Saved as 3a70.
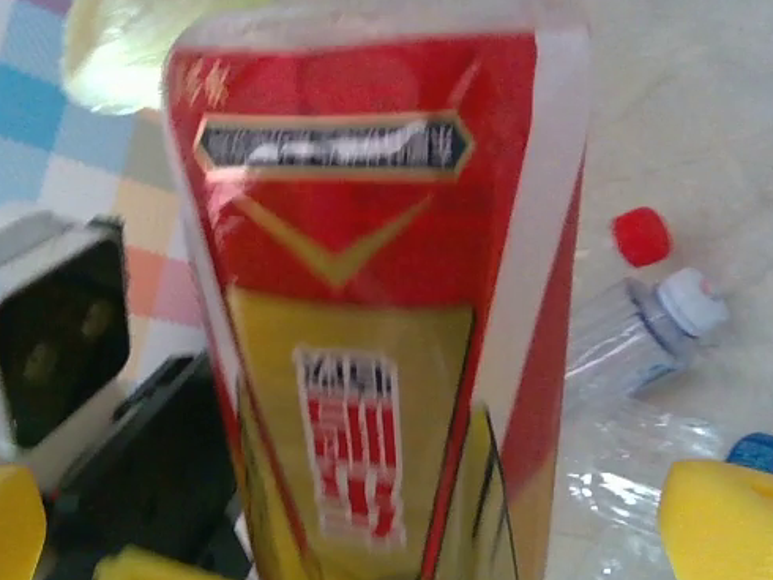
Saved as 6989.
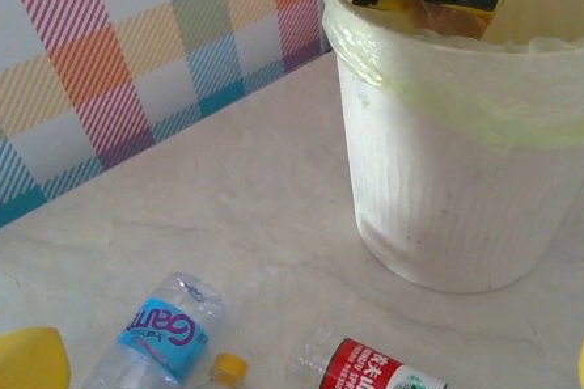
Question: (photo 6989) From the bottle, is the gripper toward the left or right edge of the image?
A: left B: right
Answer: B

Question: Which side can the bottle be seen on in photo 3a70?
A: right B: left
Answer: A

